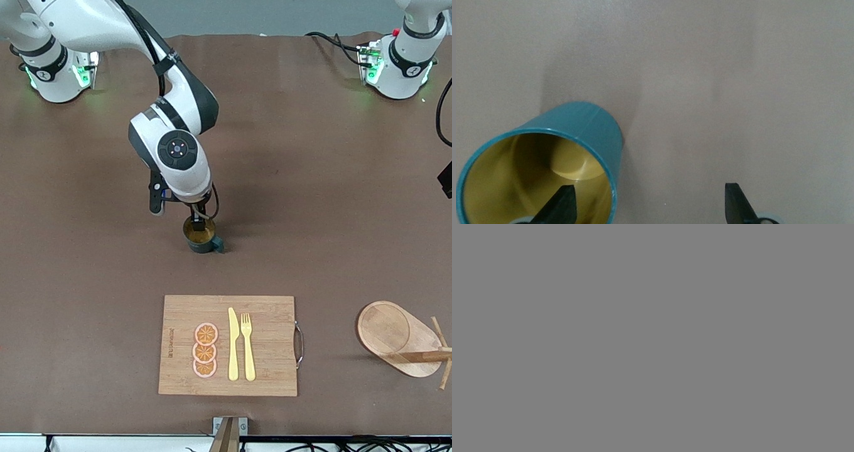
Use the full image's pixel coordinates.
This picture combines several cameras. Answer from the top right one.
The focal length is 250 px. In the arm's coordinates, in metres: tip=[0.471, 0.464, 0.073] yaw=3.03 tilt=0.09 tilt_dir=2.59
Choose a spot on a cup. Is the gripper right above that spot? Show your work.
Cup: at (584, 127)
Going straight down, the gripper lands at: (648, 148)
Error right in the image ≈ -0.040 m
Error up in the image ≈ 0.042 m
Image right, in the arm's axes = (cos(yaw), sin(yaw)) = (cos(3.03), sin(3.03)) = (-0.994, 0.111)
Image up, in the arm's axes = (-sin(yaw), cos(yaw)) = (-0.111, -0.994)
Move = error right × image right + error up × image up = -0.040 × (-0.994, 0.111) + 0.042 × (-0.111, -0.994) = (0.035, -0.046) m
Goal = tip + move = (0.471, 0.464) + (0.035, -0.046) = (0.506, 0.418) m
Length of the move = √(0.035² + (-0.046)²) = 0.058 m
Lined up (within 0.02 m)? 0.058 ≥ 0.02, so no
